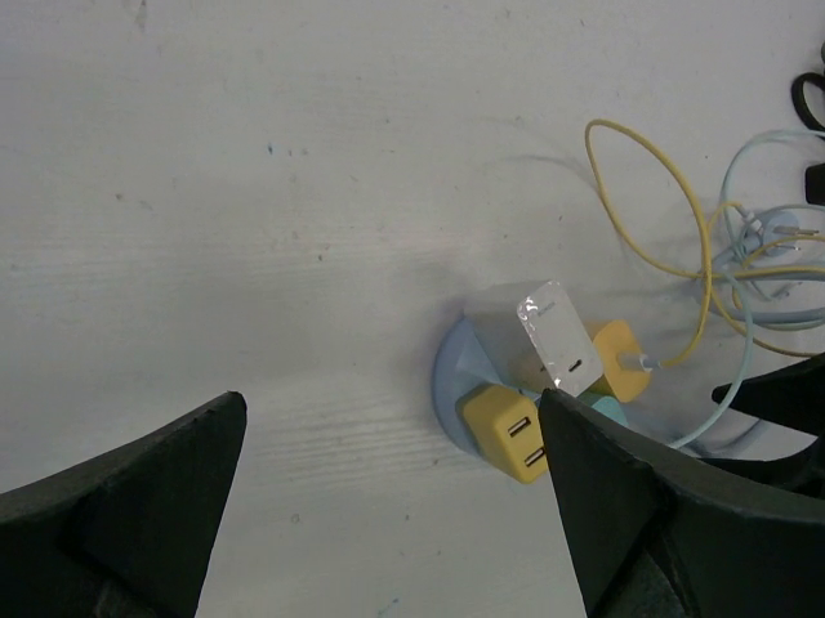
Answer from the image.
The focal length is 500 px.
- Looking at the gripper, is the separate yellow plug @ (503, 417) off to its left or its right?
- Right.
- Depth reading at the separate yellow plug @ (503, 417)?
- 0.240 metres.
